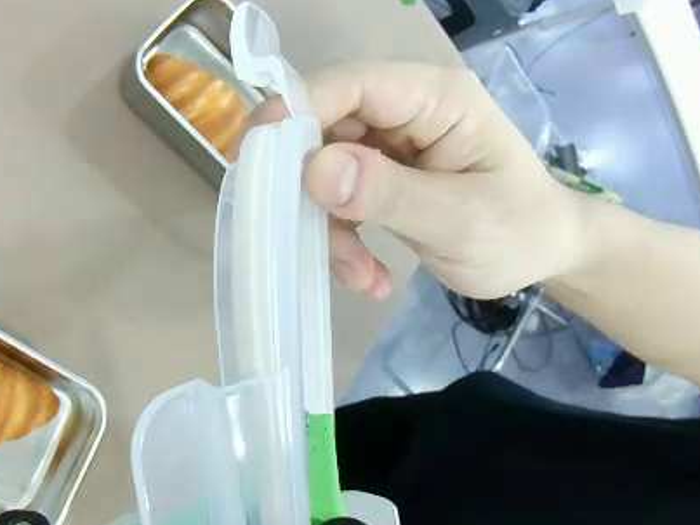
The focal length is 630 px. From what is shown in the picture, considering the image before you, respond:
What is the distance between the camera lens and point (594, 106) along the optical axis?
9.199 ft

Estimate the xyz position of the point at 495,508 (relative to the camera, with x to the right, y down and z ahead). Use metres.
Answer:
(0.137, 0.221, 0.539)

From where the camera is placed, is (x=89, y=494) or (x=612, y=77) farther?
(x=612, y=77)

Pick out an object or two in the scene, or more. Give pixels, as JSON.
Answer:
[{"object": "clear white-rimmed plastic lid", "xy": [266, 390]}]

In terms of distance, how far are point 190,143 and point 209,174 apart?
46 mm

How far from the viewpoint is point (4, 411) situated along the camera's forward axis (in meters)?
0.388

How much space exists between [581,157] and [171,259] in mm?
2597

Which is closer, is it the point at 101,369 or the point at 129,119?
the point at 101,369

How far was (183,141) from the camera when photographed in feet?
1.700

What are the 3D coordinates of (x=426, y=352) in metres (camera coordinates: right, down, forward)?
(0.250, 0.286, 2.030)

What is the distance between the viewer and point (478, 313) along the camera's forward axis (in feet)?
7.307

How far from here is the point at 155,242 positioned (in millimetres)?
525

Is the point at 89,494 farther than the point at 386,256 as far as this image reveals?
No

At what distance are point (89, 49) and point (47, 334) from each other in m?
0.248

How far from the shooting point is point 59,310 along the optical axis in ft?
1.518

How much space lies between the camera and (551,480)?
1.758 ft

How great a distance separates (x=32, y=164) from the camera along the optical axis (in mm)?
458

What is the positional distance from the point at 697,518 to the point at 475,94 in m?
0.402
